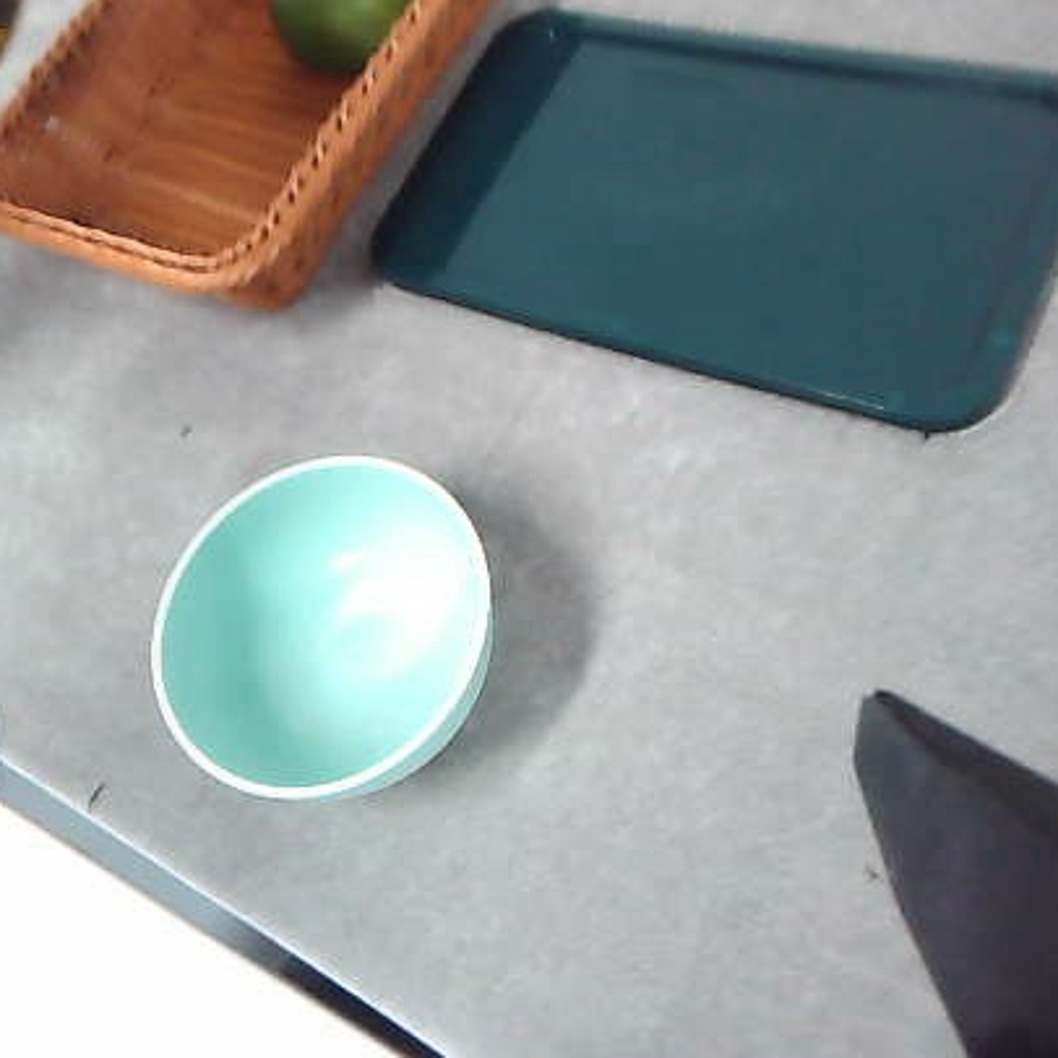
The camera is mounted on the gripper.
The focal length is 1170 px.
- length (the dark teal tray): 27 centimeters.
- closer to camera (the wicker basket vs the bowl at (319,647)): The bowl.
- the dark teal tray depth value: 46 centimeters.
